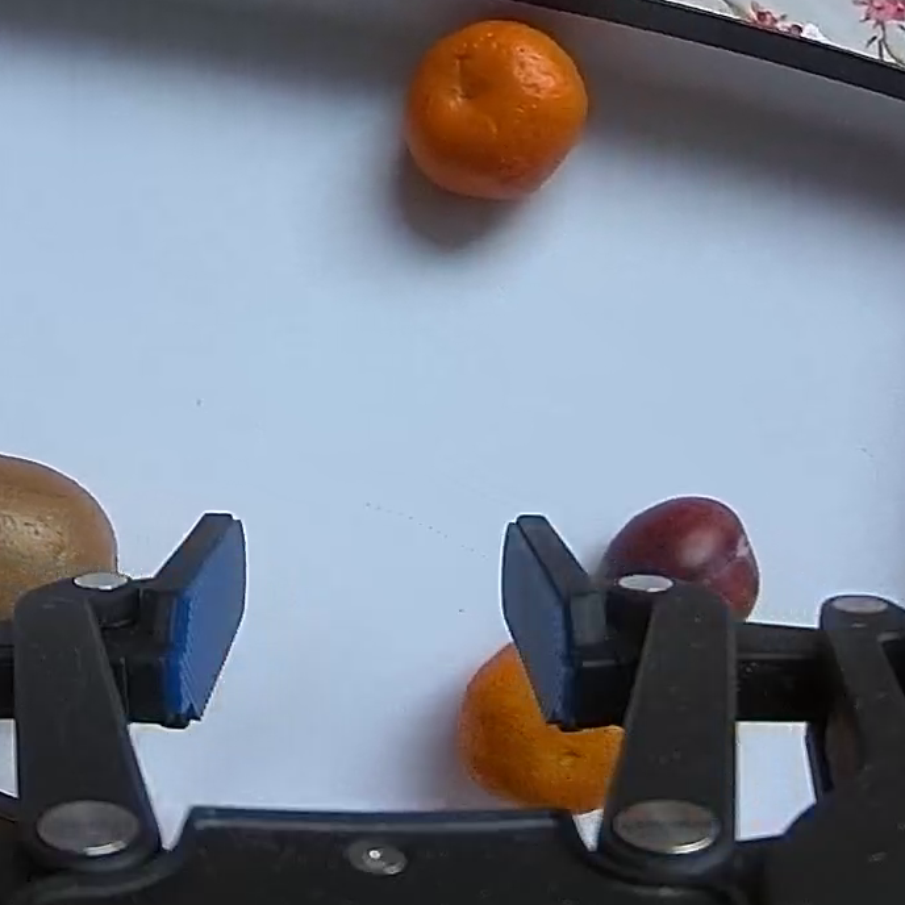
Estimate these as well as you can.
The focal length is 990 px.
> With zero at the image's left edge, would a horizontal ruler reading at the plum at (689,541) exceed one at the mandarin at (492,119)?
yes
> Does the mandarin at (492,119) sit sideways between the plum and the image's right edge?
no
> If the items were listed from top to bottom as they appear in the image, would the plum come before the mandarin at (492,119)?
no
